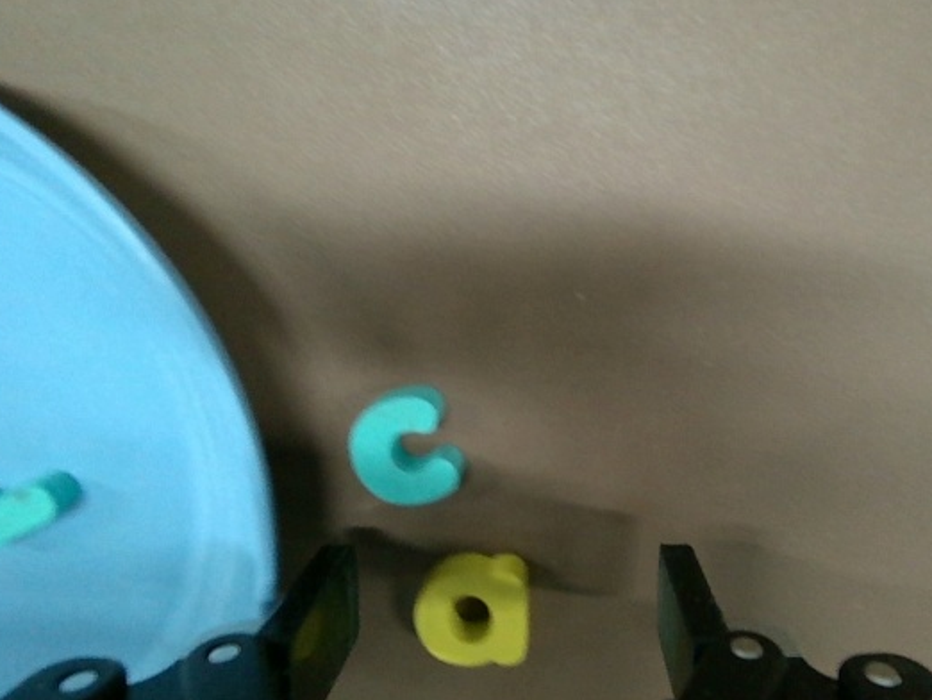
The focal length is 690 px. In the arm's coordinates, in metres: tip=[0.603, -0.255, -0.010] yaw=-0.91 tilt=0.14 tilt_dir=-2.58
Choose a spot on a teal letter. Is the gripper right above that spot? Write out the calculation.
Teal letter: at (18, 511)
Where the gripper would land: (506, 573)
Gap right in the picture ≈ -0.103 m
Gap up in the picture ≈ 0.026 m
Picture right, in the arm's axes = (cos(yaw), sin(yaw)) = (cos(-0.91), sin(-0.91)) = (0.614, -0.790)
Picture up, in the arm's axes = (-sin(yaw), cos(yaw)) = (0.790, 0.614)
Move = gap right × picture right + gap up × picture up = -0.103 × (0.614, -0.790) + 0.026 × (0.790, 0.614) = (-0.043, 0.097) m
New position = tip + move = (0.603, -0.255) + (-0.043, 0.097) = (0.560, -0.158) m
Length of the move = √((-0.043)² + 0.097²) = 0.106 m
Lined up (within 0.02 m)? 0.106 ≥ 0.02, so no
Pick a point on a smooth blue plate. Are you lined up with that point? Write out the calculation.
Smooth blue plate: at (79, 391)
Where the gripper would land: (506, 573)
Gap right in the picture ≈ -0.089 m
Gap up in the picture ≈ 0.050 m
Picture right, in the arm's axes = (cos(yaw), sin(yaw)) = (cos(-0.91), sin(-0.91)) = (0.614, -0.790)
Picture up, in the arm's axes = (-sin(yaw), cos(yaw)) = (0.790, 0.614)
Move = gap right × picture right + gap up × picture up = -0.089 × (0.614, -0.790) + 0.050 × (0.790, 0.614) = (-0.015, 0.101) m
New position = tip + move = (0.603, -0.255) + (-0.015, 0.101) = (0.588, -0.154) m
Length of the move = √((-0.015)² + 0.101²) = 0.102 m
Lined up (within 0.02 m)? 0.102 ≥ 0.02, so no
